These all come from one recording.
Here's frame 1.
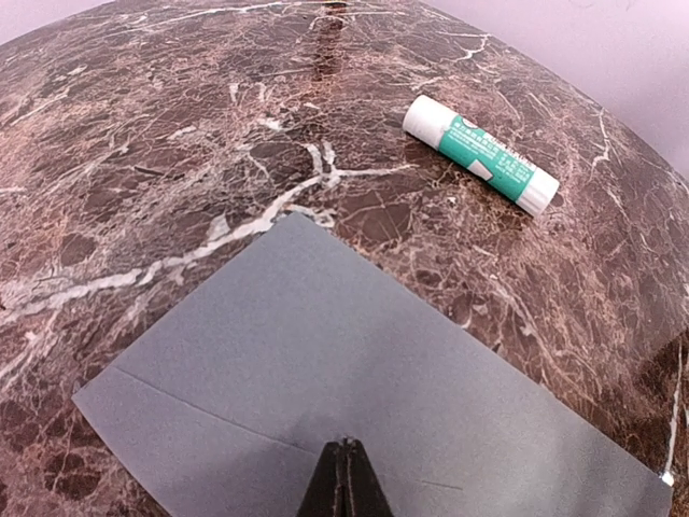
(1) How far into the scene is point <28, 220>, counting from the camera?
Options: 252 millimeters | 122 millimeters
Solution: 122 millimeters
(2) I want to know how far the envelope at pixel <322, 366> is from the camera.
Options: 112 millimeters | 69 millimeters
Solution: 112 millimeters
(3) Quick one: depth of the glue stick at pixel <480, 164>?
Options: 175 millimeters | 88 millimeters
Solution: 175 millimeters
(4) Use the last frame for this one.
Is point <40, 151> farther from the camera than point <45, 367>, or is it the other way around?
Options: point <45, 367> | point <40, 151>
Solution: point <40, 151>
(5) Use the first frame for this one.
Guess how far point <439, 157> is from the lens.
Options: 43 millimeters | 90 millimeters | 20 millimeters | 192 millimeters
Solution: 192 millimeters
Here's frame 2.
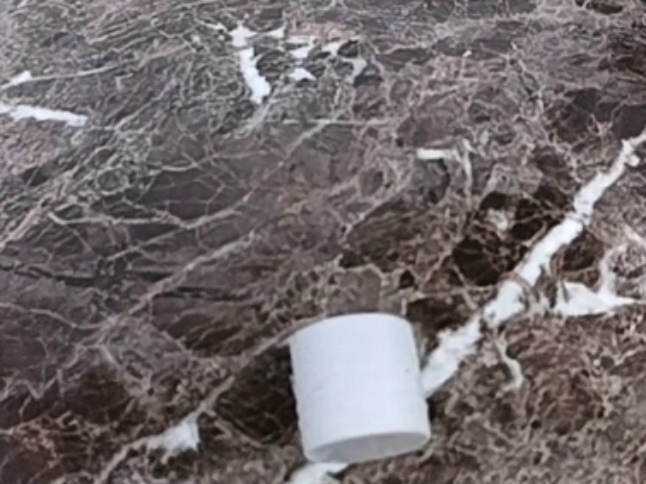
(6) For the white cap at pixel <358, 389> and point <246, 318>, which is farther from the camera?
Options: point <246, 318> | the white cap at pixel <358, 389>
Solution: point <246, 318>
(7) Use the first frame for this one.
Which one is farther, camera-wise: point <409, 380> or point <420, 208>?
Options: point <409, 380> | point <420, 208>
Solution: point <420, 208>
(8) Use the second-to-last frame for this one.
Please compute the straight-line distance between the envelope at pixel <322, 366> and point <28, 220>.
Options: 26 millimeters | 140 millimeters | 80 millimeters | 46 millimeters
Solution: 140 millimeters
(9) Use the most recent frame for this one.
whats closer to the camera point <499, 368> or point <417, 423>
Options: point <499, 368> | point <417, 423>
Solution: point <417, 423>
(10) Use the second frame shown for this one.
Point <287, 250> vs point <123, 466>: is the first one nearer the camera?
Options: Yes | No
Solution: No
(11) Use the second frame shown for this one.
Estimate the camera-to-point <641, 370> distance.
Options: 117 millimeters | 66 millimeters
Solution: 117 millimeters
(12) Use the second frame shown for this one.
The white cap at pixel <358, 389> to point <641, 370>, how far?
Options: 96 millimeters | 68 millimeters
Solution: 68 millimeters
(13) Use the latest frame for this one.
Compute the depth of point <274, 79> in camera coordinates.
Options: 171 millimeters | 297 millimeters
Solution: 171 millimeters
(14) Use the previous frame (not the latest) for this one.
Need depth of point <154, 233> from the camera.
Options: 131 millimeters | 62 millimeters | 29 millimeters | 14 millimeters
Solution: 131 millimeters
